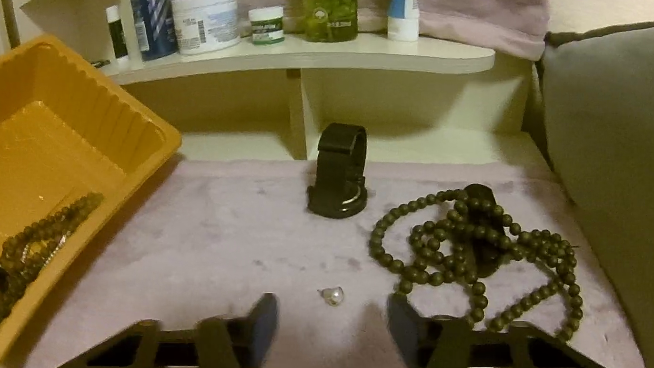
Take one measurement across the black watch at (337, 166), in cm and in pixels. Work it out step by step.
True size ≈ 6.7 cm
Edge pixels: (337, 123), (337, 219)
Apparent size = 219 - 123 = 96 px
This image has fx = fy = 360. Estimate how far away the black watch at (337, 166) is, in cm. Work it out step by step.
Distance from the camera = focal length × true size / apparent size = 360 × 6.7 / 96 = 25.1 cm
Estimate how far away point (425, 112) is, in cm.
35.3
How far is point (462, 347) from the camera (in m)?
0.075
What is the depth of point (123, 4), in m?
0.317
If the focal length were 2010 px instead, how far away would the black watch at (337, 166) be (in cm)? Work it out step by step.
Distance from the camera = focal length × true size / apparent size = 2010 × 6.7 / 96 = 140.3 cm
